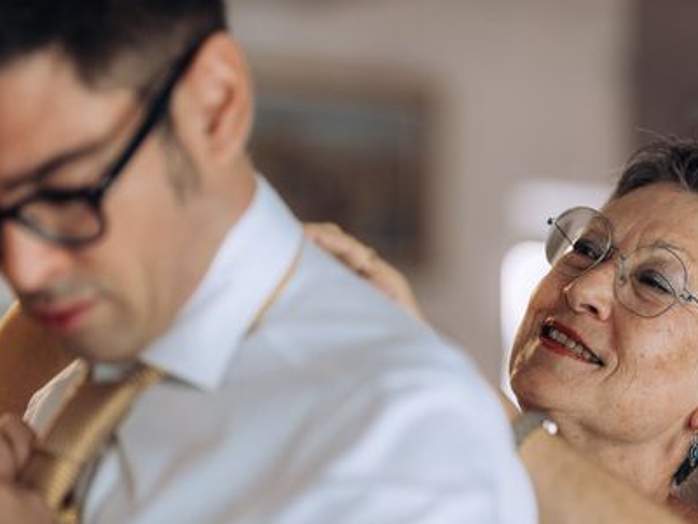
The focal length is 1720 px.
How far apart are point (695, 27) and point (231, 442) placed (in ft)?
23.3

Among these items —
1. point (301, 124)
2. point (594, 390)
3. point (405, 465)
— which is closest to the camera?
point (405, 465)

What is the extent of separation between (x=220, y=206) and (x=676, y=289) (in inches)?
42.9

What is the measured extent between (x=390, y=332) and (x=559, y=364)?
95cm

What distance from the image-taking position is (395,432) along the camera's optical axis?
117 centimetres

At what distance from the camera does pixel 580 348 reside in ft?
7.27

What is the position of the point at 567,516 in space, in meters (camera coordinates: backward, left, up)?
(-1.71, -0.22, -0.25)

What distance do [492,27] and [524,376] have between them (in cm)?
721

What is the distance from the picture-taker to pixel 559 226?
7.62 ft

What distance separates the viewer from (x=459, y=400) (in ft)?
3.95

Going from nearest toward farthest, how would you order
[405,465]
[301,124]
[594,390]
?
1. [405,465]
2. [594,390]
3. [301,124]

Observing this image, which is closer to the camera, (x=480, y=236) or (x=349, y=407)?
(x=349, y=407)

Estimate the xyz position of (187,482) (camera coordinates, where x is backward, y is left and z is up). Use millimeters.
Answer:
(-1224, 114, -156)

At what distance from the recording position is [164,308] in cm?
127

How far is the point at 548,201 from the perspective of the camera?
9.45 meters

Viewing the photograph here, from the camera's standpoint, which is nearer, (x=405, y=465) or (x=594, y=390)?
(x=405, y=465)

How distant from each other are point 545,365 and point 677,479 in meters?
0.34

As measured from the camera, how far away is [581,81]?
9.39m

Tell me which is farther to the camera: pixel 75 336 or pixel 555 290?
pixel 555 290

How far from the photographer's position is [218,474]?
1.22m

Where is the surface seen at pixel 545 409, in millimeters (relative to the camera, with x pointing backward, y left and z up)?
(-2190, -251, -188)

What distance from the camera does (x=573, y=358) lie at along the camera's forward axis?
2.20 meters

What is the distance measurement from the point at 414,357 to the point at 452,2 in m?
8.07
